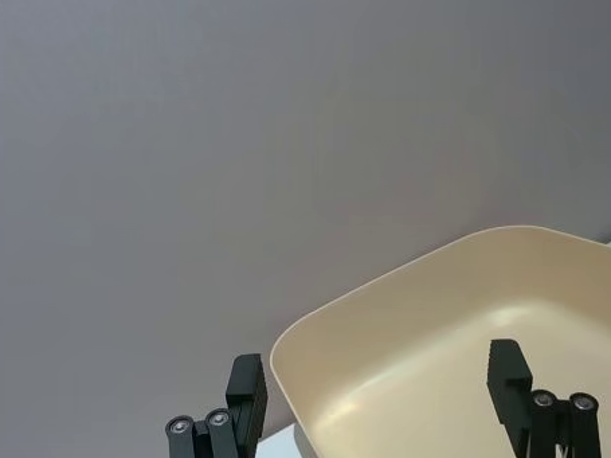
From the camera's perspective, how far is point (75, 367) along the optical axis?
0.347 meters

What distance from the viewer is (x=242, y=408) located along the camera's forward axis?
0.532 ft

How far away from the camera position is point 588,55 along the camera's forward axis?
0.452 m

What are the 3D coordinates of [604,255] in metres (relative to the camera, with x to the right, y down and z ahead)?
(0.211, 0.019, 0.354)

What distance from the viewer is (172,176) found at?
34.5 cm

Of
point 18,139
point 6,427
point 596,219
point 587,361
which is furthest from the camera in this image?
point 596,219

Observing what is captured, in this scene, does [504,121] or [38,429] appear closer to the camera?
[38,429]

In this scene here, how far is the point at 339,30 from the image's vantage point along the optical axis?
1.197 feet

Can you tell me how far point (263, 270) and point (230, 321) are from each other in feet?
0.143

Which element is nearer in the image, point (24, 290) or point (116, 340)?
point (24, 290)

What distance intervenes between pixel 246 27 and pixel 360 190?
0.449 ft

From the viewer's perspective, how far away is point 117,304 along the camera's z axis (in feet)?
1.144

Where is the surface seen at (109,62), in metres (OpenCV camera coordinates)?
(-0.112, -0.095, 0.318)

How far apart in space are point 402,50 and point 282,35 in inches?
3.60

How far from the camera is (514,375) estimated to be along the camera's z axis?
6.25 inches

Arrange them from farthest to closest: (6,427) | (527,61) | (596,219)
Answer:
(596,219)
(527,61)
(6,427)

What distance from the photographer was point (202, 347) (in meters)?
0.378

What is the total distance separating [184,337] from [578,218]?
0.379 meters

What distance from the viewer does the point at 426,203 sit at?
0.424 meters

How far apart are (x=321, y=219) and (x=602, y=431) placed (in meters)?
0.234

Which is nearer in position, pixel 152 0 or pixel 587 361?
pixel 152 0

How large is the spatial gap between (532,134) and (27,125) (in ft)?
1.242

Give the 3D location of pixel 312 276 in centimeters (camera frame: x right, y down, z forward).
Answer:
(0.6, 3.6, 40.0)
